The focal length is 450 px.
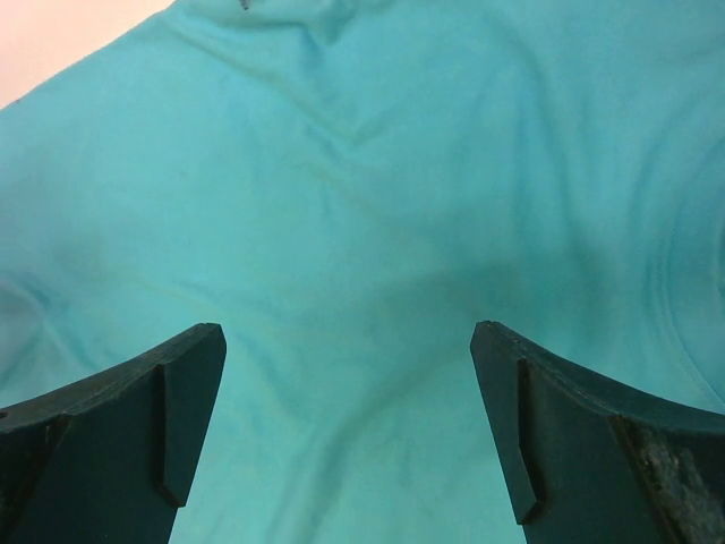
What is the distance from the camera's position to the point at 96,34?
27.1 cm

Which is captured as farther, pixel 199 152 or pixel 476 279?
pixel 199 152

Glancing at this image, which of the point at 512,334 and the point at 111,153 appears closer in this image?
the point at 512,334

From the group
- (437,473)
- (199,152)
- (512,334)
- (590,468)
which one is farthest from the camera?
(199,152)

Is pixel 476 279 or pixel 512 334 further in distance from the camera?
pixel 476 279

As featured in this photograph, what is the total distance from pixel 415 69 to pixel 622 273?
128mm

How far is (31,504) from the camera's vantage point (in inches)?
2.51

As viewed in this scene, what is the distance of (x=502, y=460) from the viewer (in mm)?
123

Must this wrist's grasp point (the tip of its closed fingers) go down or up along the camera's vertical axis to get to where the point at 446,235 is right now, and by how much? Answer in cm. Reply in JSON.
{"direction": "up", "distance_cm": 3.8}

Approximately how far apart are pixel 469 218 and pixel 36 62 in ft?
0.994

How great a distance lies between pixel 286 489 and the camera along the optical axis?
259 millimetres

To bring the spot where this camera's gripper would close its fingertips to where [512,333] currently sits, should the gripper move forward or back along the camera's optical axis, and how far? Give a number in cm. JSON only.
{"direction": "back", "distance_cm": 2.5}

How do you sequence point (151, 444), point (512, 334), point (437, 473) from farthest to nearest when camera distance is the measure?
point (437, 473), point (512, 334), point (151, 444)

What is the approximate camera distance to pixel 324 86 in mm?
222

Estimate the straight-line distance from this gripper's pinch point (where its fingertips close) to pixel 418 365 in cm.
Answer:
8.2

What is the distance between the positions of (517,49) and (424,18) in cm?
4.5

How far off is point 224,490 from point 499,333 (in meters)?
0.228

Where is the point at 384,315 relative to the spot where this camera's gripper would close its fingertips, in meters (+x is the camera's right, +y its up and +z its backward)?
(0.016, -0.001, -0.075)

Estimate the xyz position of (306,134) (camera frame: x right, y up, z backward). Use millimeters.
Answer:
(-30, 72, -228)

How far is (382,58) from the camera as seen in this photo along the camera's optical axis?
0.210m

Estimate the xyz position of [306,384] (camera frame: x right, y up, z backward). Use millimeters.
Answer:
(-33, -61, -245)

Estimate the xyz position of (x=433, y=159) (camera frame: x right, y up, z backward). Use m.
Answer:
(0.031, 0.053, -0.207)

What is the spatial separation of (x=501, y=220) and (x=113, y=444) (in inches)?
6.63

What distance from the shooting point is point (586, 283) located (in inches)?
7.46

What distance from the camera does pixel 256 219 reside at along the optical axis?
0.244 metres

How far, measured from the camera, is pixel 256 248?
24.5 cm
